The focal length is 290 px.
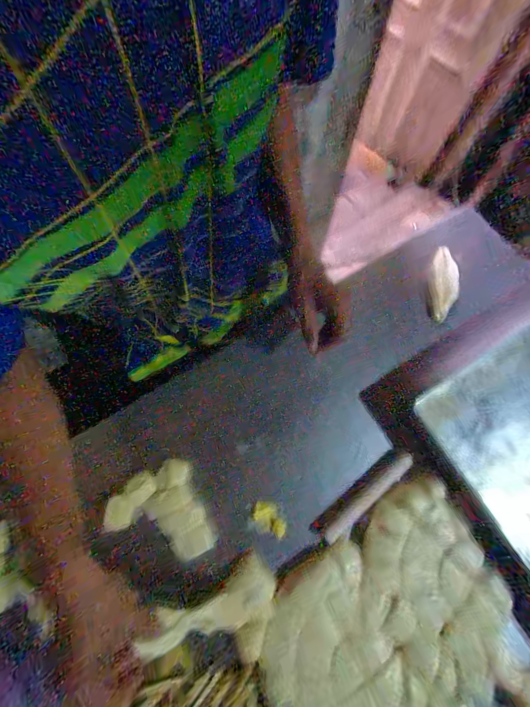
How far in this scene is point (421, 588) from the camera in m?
0.388

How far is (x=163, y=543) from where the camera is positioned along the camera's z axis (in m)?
0.402

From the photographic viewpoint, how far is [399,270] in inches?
22.04

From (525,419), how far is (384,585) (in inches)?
13.05

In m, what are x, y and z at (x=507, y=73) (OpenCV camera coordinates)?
(0.275, -0.317, 0.328)

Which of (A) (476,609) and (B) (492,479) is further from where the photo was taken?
(B) (492,479)

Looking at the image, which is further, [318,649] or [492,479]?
[492,479]

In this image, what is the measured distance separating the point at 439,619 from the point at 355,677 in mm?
131

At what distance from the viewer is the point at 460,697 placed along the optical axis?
36.2cm

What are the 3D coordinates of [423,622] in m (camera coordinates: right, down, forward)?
(0.207, 0.352, 0.379)

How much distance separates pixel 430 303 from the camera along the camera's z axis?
51.9 centimetres

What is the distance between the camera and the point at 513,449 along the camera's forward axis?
1.478 ft

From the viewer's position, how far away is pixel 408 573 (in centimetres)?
39.1

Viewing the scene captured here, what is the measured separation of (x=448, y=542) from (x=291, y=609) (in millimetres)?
233

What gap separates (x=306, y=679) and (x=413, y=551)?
204mm

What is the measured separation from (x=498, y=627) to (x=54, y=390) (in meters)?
0.643

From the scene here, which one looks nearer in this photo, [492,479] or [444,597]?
[444,597]

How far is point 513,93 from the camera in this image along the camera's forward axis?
0.336 m

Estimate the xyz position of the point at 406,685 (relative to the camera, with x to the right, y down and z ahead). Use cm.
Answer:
(17.5, 41.2, 36.0)

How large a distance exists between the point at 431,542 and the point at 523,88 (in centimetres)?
56.4

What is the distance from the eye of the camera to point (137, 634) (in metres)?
0.353
